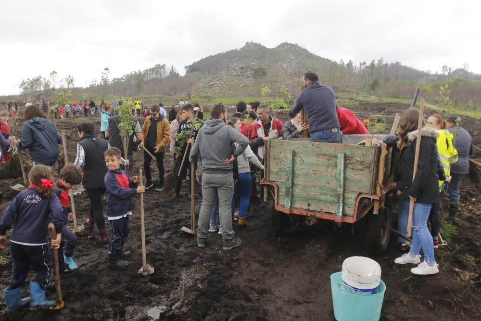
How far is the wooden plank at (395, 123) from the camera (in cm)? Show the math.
Opposite edges: (399, 113), (392, 134)
Actual span ≈ 36.4 cm
Span in pixels = √((399 - 392)² + (134 - 113)²) = 22 px
Focal length ≈ 330 px
Depth = focal length · actual span / span in pixels = 330 · 36.4 / 22 = 546.0 cm
